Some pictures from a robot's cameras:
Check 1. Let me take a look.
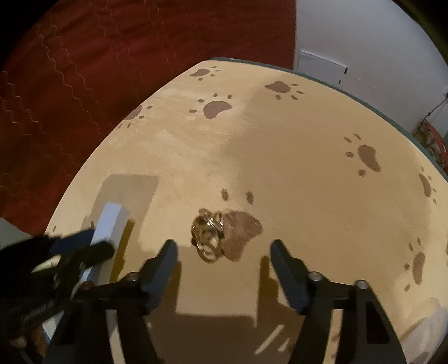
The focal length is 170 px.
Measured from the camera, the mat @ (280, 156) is 17 centimetres away.
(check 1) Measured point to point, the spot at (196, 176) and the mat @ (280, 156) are 9 centimetres apart.
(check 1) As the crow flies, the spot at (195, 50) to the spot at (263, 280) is 47 centimetres.
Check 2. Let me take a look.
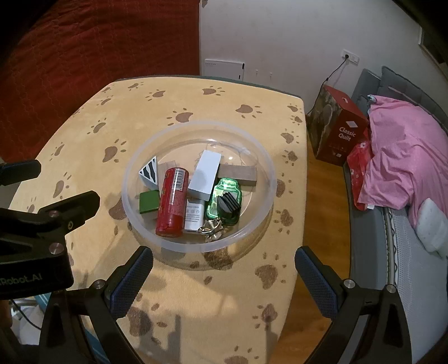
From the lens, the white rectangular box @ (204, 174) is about 23 centimetres away.
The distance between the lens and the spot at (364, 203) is 81 centimetres.
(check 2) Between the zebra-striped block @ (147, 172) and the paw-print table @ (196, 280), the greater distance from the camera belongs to the zebra-striped block.
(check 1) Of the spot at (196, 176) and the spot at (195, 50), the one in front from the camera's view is the spot at (196, 176).
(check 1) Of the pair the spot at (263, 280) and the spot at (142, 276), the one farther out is the spot at (263, 280).
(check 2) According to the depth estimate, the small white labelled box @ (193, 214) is 21 centimetres from the camera.
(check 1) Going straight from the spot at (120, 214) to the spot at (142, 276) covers 9 centimetres.
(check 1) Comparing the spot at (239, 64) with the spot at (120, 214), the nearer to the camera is the spot at (120, 214).
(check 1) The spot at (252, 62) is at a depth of 28 centimetres.
